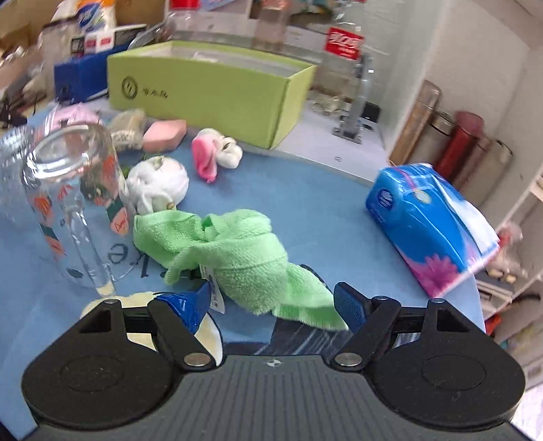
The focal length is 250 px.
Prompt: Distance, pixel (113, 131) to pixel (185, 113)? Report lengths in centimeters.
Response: ~10 cm

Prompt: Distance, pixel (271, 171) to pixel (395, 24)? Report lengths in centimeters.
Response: ~45 cm

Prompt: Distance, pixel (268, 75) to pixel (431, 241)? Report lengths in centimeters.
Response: ~23 cm

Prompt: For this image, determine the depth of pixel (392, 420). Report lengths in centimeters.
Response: ~3 cm

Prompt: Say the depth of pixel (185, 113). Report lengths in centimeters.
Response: ~30 cm

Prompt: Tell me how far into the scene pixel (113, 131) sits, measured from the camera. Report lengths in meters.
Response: ~0.25 m

